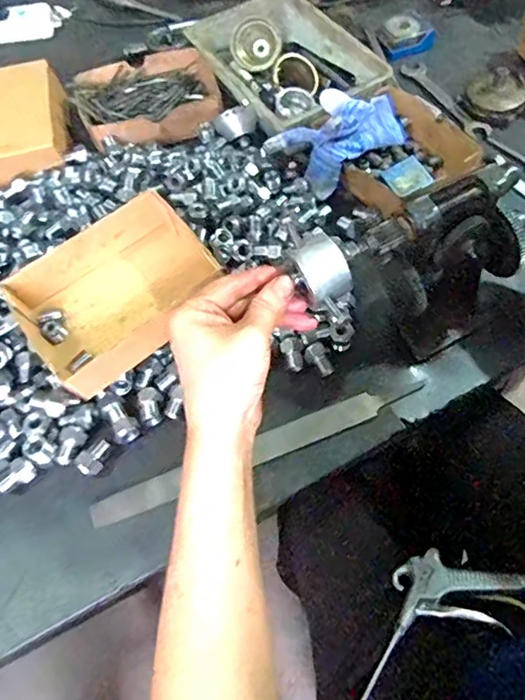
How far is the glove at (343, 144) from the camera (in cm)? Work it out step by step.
Edges: (263, 149), (407, 136)
Real span ≈ 16.4 cm
Span in pixels = √((407 - 263)² + (149 - 136)²) = 145 px
Focal length ≈ 530 px
Distance from the camera = focal length × real span / span in pixels = 530 × 16.4 / 145 = 59.9 cm
